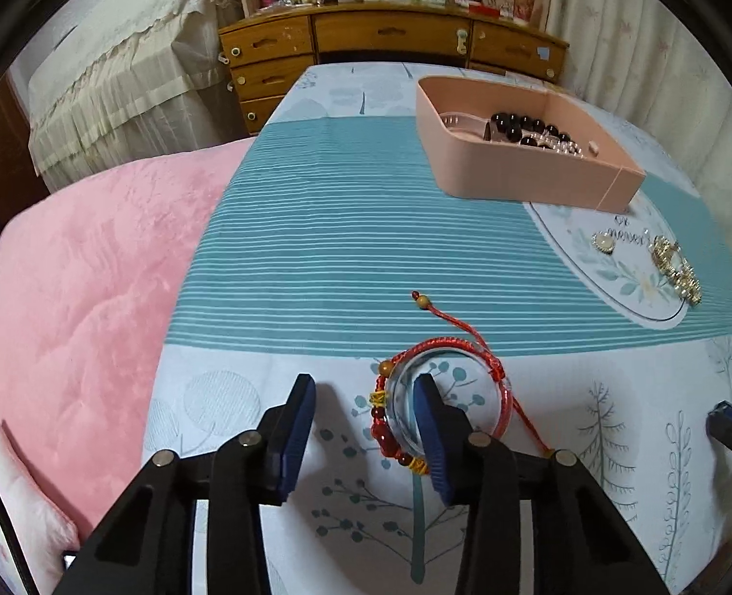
Estimate, in the real 3D scene, the distance from the point at [592, 463] to the point at [483, 117]. Use cm. Digits only.
29.7

Need depth of the point at [385, 327] from the camera. Use cm. Digits only.
14.2

Where along the depth axis is the point at [591, 261], counting from the camera? Use cm. Digits only.
15.8

Camera-to-point at [120, 396] range? Use cm. Digits only.
24.5

How far is the point at [483, 117] from where the picture was taken? Use cm. Digits only.
23.9

Between the point at [120, 396] and the point at [591, 261], how far is it? Use cm. Digits only.
47.0

Give me the range from the camera to the point at [452, 305]. Use cm. Digits only.
14.6

Quick one: depth of the point at [482, 348]? Use cm. Digits only.
12.8

